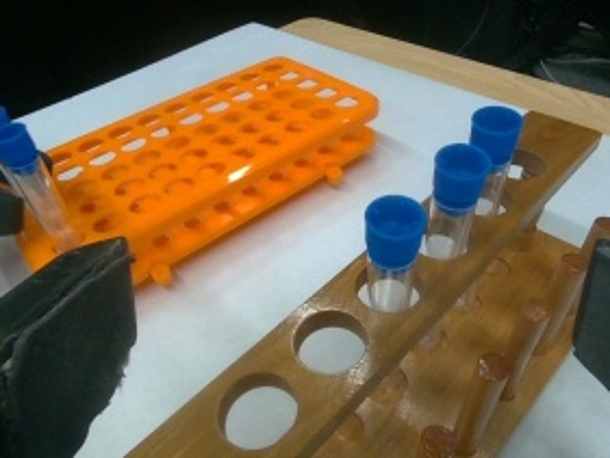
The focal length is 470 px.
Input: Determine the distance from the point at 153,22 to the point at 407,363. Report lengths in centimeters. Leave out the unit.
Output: 119.8
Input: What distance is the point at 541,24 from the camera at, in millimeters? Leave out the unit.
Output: 1696
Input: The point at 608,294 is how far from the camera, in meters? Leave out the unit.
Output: 0.077
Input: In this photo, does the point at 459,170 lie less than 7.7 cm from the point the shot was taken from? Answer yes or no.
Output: No.
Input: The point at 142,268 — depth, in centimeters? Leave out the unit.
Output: 27.2
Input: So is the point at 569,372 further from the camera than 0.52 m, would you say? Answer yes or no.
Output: No.
